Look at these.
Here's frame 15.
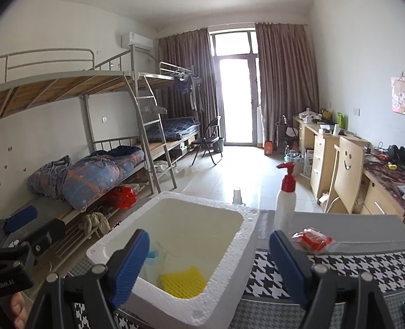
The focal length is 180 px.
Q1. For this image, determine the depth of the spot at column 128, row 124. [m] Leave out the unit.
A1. 3.111

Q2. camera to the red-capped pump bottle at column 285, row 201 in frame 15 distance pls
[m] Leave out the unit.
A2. 0.299

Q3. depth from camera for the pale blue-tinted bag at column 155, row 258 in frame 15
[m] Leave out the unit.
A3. 0.245

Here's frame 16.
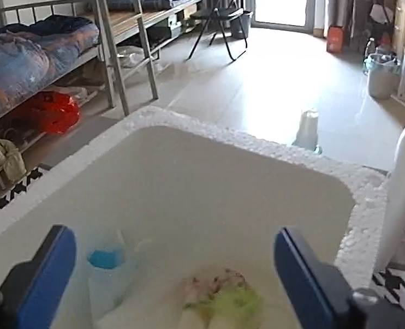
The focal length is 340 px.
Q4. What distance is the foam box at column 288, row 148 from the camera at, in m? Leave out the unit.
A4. 0.193

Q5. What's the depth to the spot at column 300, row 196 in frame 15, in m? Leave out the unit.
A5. 1.866

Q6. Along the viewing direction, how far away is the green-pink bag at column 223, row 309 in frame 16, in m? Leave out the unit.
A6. 0.202

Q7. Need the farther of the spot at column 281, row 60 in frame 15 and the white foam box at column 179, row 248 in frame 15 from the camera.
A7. spot at column 281, row 60 in frame 15

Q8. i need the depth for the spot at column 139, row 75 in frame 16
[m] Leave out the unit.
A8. 2.561

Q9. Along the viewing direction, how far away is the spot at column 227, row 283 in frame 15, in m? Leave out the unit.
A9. 0.135

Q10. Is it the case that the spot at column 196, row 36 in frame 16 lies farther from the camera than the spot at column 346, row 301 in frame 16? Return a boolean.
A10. true

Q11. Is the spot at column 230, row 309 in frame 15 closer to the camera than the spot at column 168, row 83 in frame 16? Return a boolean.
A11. true

